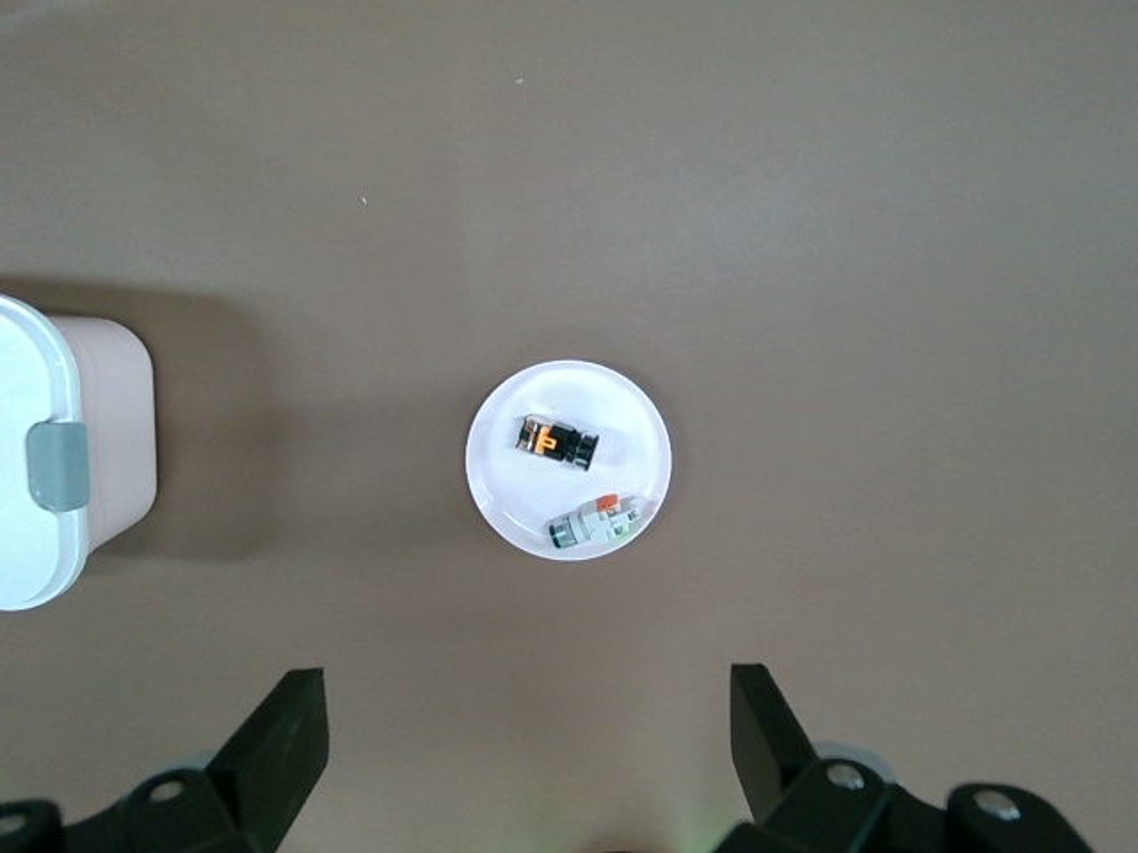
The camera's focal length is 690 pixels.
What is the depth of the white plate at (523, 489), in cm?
62.3
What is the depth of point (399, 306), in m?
0.615
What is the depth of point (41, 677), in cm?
69.6
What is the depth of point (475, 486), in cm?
62.7
